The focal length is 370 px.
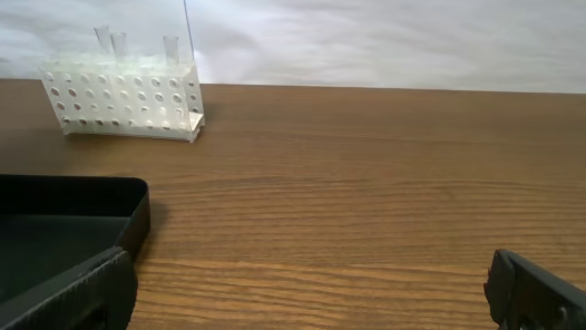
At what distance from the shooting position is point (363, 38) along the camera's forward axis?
575 millimetres

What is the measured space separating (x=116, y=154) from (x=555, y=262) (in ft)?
1.58

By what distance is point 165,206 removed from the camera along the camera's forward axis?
1.224ft

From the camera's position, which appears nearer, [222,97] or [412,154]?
[412,154]

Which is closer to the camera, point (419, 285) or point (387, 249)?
point (419, 285)

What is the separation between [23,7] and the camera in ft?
1.90

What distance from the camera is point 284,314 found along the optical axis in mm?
272

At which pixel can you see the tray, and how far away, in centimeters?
(46,206), 35.4 centimeters

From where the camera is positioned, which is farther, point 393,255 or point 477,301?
point 393,255

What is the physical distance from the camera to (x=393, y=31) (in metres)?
0.57

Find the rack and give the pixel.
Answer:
[123,97]

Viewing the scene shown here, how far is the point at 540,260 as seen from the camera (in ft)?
1.02

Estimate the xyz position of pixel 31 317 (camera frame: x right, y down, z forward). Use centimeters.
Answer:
(-4.7, 2.8, 6.8)

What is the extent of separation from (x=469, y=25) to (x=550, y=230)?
353 mm

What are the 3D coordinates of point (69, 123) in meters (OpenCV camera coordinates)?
(-0.291, -0.055, 0.487)

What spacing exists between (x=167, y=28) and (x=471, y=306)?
0.56m

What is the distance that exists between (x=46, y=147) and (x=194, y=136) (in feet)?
0.60

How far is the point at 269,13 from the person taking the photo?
561 mm

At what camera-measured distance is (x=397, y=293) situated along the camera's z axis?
0.942 ft
